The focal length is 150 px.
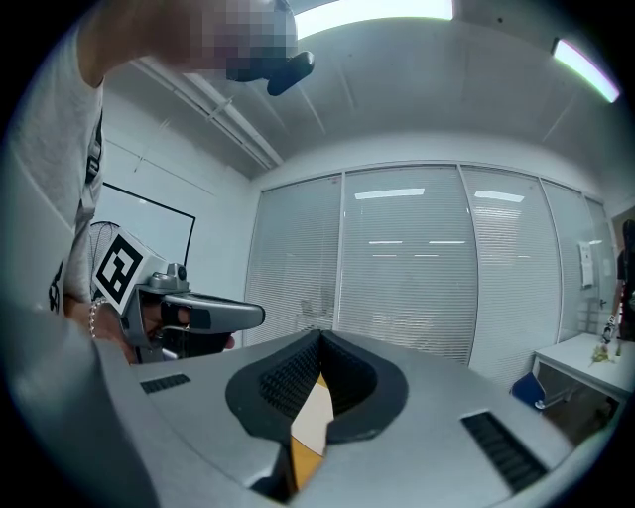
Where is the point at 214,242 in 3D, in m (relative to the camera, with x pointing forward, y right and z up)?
(1.603, -1.277, 0.132)

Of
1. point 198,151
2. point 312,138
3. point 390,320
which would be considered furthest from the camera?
point 312,138

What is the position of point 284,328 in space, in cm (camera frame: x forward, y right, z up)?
(150.1, -38.6, -82.0)

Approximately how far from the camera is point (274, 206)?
182.6 centimetres

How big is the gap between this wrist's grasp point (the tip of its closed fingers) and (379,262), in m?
1.197

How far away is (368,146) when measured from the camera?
139.3 centimetres

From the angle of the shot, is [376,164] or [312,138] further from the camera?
[312,138]

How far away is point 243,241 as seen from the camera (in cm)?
194.5

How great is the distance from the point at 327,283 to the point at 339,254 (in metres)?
0.289

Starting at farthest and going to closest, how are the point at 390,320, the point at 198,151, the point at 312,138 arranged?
the point at 312,138
the point at 198,151
the point at 390,320

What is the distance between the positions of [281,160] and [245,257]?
146.8 centimetres

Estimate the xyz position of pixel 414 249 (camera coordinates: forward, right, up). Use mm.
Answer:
(1086, 756, 31)

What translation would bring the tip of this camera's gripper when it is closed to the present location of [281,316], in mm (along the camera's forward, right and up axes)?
(1435, -415, -633)

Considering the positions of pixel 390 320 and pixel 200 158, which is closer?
pixel 390 320

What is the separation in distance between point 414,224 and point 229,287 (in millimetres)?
2180

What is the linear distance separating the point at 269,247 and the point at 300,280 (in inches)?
23.25

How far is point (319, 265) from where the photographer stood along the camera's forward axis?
1433 mm

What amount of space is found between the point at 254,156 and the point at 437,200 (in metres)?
2.308

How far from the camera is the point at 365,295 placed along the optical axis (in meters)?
1.198

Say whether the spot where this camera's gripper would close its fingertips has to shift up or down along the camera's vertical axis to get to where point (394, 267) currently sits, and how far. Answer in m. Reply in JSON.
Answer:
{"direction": "down", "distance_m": 0.060}

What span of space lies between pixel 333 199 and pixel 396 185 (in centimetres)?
62.3

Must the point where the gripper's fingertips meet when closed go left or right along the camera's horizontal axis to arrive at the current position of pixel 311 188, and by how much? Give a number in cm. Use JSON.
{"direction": "left", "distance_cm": 9.4}

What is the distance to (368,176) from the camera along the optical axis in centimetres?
135.8

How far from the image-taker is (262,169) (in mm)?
2077

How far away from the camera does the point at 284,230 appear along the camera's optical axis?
5.560 feet

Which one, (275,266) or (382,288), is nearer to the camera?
(382,288)

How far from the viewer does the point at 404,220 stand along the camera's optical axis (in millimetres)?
1154
